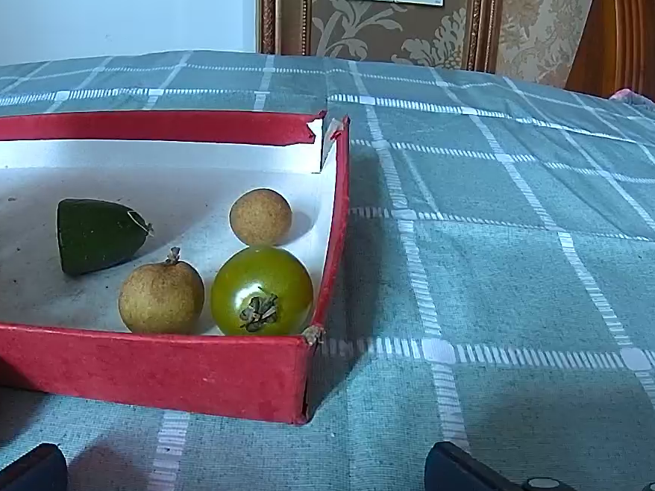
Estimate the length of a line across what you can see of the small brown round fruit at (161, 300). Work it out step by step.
Physical span ≈ 3.0 cm
Endpoints: (124, 322), (200, 279)
Span in the image = √((200 - 124)² + (322 - 279)²) = 87 px
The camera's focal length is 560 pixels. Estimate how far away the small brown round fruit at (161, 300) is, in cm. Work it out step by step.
Distance from the camera = focal length · physical span / span in the image = 560 · 3.0 / 87 = 19.3 cm
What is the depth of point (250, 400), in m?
0.161
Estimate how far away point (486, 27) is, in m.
0.789
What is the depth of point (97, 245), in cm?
21.6
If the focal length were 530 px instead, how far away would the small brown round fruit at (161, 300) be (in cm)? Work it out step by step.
Distance from the camera = focal length · physical span / span in the image = 530 · 3.0 / 87 = 18.3 cm
